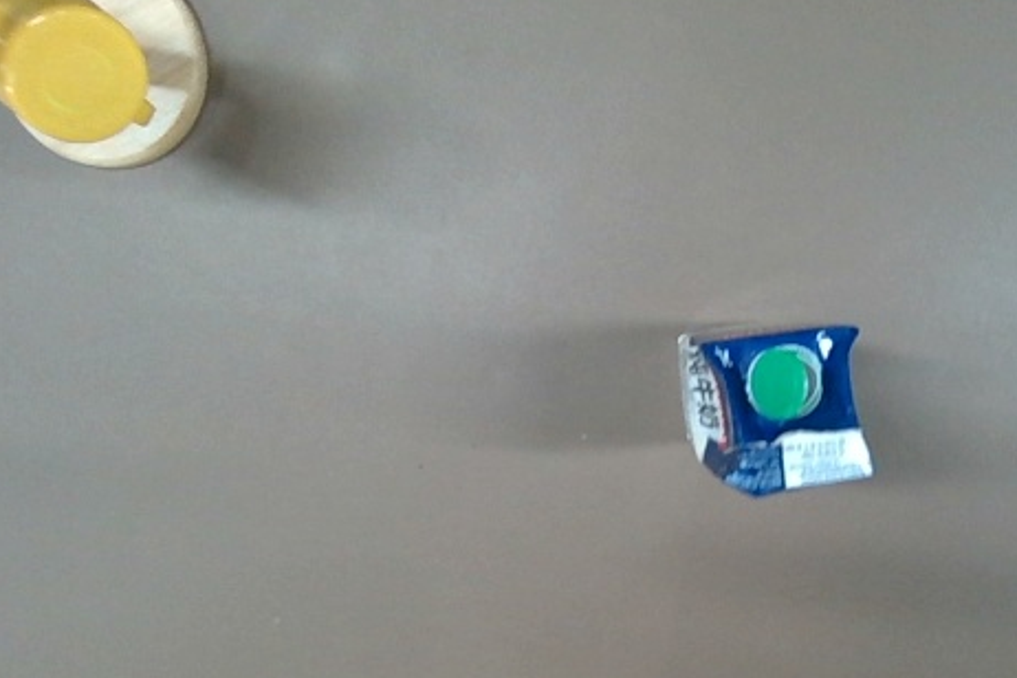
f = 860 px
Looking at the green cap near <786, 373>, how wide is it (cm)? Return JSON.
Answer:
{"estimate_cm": 3.2}
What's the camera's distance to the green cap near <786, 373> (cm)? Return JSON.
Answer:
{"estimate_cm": 37.7}
